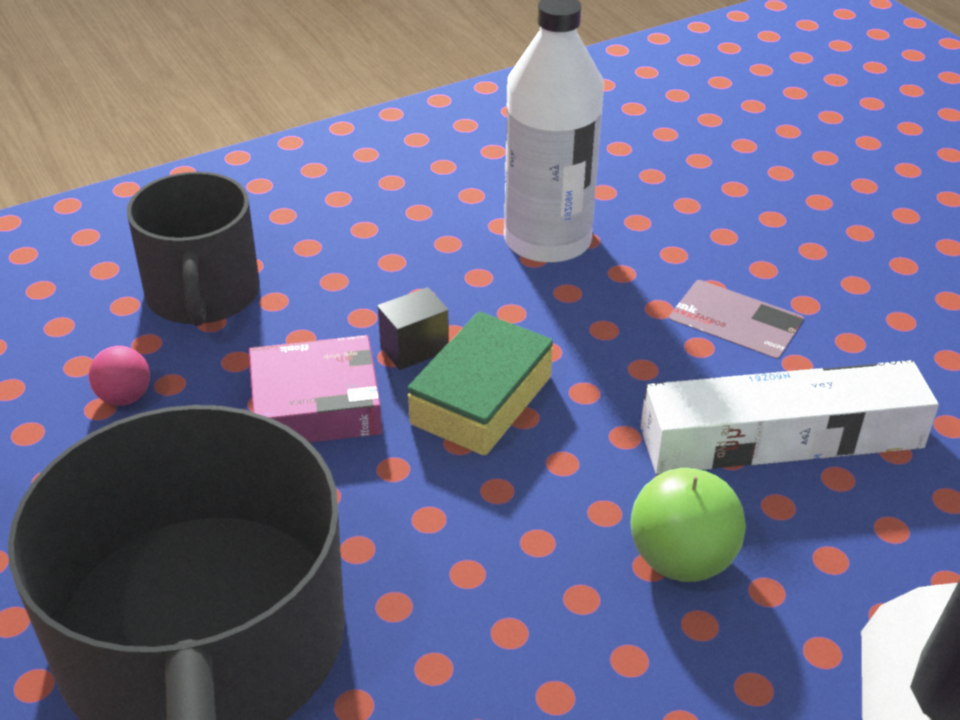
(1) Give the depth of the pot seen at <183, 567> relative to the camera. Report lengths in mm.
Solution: 765
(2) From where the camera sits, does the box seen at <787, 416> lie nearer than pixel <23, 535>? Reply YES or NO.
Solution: NO
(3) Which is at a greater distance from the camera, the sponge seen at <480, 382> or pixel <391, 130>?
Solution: pixel <391, 130>
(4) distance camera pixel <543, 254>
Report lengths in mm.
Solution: 993
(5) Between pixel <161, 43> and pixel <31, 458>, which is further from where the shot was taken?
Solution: pixel <161, 43>
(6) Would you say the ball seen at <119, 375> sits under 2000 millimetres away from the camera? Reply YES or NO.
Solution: YES
